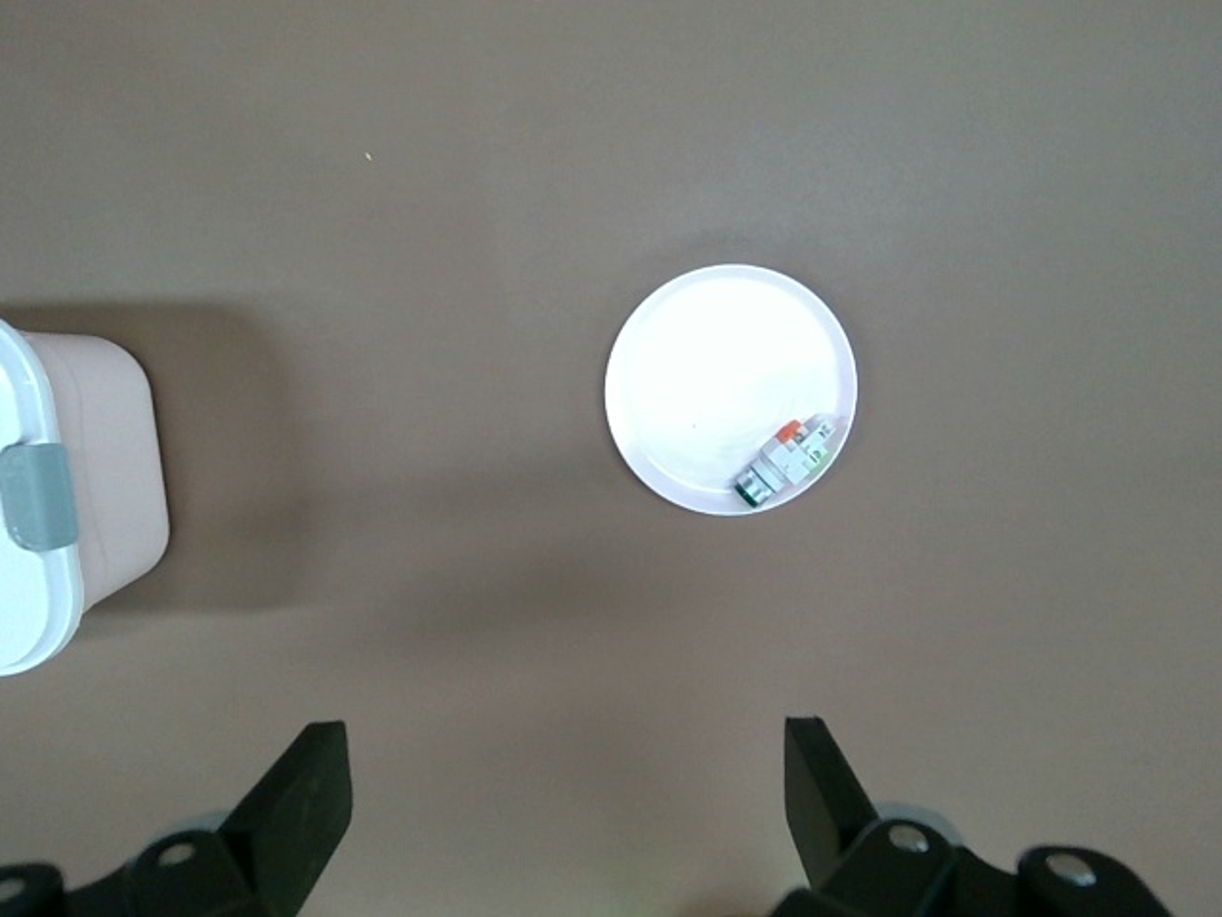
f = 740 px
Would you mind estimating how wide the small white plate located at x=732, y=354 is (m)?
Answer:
Maybe 0.185 m.
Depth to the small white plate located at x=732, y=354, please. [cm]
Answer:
The camera is 55.1 cm from the small white plate located at x=732, y=354.
